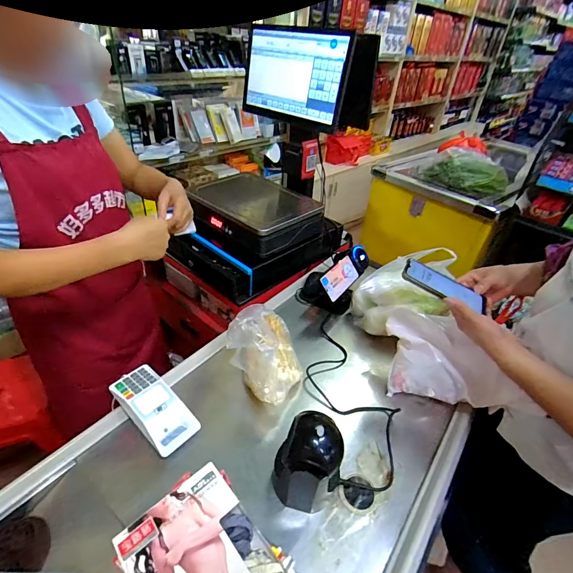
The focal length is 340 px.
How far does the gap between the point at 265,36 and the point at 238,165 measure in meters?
1.187

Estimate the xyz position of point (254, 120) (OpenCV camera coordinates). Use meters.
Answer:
(-0.181, -0.941, 1.928)

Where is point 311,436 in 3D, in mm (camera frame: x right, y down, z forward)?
(37, 221, 503)

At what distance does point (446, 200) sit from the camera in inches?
62.67

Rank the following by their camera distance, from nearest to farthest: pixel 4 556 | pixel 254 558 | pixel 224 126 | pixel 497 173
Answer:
1. pixel 254 558
2. pixel 4 556
3. pixel 497 173
4. pixel 224 126

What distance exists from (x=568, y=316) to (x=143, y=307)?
2.817 ft

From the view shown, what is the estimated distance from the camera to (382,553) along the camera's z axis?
1.634ft

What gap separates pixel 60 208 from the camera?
61.3cm

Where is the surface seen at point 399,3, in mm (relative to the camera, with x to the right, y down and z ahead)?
(680, -1709, 2051)

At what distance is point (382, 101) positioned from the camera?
2.535 m

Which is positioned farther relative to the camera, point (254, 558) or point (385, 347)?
point (385, 347)

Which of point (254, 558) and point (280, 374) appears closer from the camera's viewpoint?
point (254, 558)

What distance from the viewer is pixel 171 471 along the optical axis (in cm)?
58.0

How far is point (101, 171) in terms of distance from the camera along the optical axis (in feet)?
2.312

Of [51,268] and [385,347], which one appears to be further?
[385,347]

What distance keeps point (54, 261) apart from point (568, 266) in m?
0.842

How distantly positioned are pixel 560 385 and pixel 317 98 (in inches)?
31.82

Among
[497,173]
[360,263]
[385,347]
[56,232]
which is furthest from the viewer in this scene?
[497,173]

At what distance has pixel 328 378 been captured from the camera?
753 millimetres

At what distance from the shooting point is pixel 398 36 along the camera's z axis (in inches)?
87.85

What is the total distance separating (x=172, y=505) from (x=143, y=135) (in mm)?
1757

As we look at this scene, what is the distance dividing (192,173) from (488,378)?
1.823m

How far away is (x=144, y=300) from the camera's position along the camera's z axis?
0.865 metres
